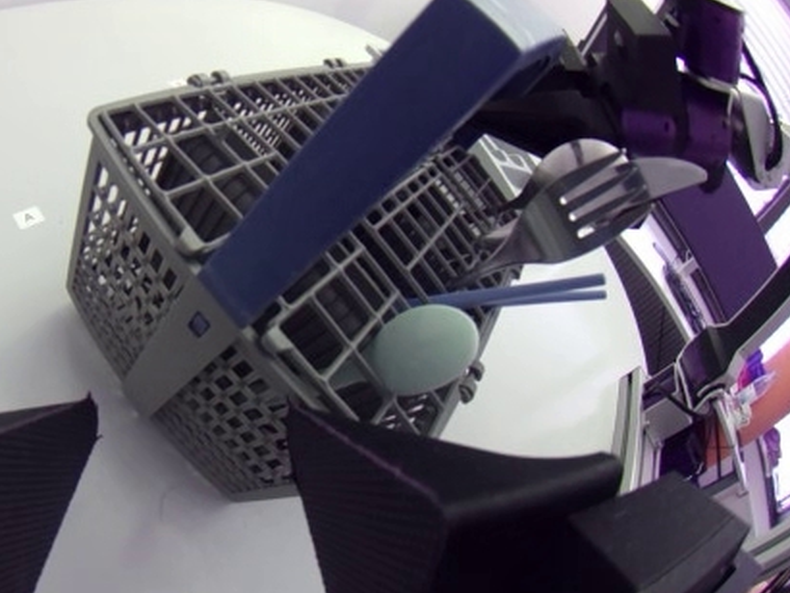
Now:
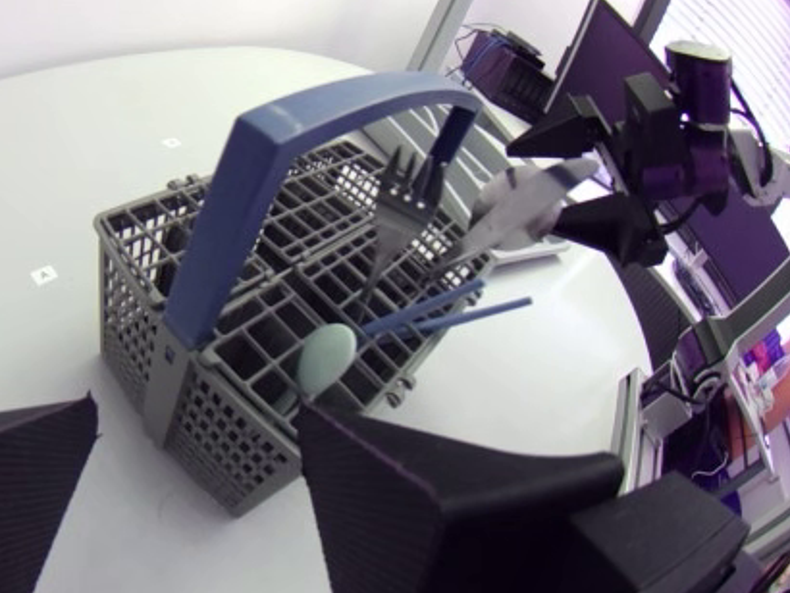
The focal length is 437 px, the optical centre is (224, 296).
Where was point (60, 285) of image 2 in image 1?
[46, 228]
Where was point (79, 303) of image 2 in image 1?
[61, 245]
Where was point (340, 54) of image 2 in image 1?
[346, 17]
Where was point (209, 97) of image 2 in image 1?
[210, 41]
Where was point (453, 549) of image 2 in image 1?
on the gripper
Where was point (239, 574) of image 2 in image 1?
[249, 580]
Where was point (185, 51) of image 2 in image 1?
out of view
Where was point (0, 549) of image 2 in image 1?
on the gripper
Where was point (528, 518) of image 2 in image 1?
on the gripper
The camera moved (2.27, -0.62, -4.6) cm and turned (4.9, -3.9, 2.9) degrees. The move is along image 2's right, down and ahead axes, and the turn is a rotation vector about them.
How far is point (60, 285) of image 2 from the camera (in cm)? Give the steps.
Same point in image 1: (46, 228)
Lens distortion: too large to triangulate
Estimated depth ≈ 31.3 cm
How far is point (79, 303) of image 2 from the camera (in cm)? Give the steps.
Same point in image 1: (61, 245)
Lens distortion: too large to triangulate
Estimated depth ≈ 30.7 cm
